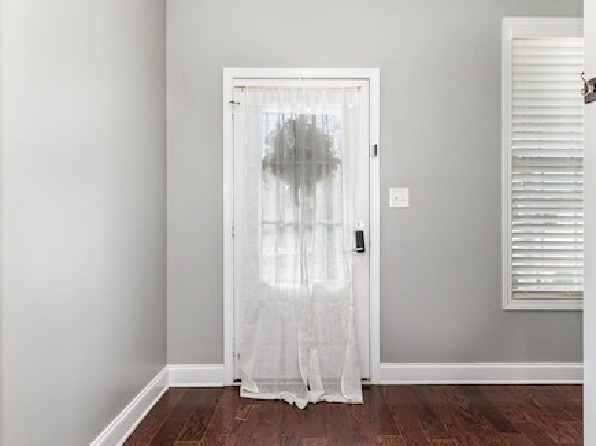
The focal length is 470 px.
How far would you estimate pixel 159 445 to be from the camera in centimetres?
228

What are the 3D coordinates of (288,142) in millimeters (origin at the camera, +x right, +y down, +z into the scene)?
(-58, -502, 2952)

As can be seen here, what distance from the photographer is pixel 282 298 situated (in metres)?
2.97

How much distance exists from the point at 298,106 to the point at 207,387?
6.21 ft

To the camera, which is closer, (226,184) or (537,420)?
(537,420)

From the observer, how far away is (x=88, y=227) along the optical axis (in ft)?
6.56

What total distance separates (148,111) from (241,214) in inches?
32.7

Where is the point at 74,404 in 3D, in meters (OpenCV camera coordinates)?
(-0.88, 0.71, 1.89)

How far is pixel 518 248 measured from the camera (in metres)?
3.05

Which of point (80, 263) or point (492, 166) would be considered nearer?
point (80, 263)

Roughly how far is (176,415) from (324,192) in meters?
1.54

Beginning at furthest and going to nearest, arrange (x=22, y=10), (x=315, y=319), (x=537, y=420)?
(x=315, y=319)
(x=537, y=420)
(x=22, y=10)

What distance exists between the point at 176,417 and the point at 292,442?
71 centimetres

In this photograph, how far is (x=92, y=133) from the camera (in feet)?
6.69

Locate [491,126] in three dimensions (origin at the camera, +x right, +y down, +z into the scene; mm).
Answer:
(1266, -633, 3052)

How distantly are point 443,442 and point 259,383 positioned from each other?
45.5 inches

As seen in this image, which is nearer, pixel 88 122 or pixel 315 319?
pixel 88 122

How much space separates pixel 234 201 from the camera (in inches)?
121

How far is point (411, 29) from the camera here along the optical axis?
3.04m

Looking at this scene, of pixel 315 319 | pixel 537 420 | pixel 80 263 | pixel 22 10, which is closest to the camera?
pixel 22 10

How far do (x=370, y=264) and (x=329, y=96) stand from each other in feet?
3.64

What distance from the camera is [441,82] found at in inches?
120

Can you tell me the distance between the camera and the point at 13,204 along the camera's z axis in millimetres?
1502
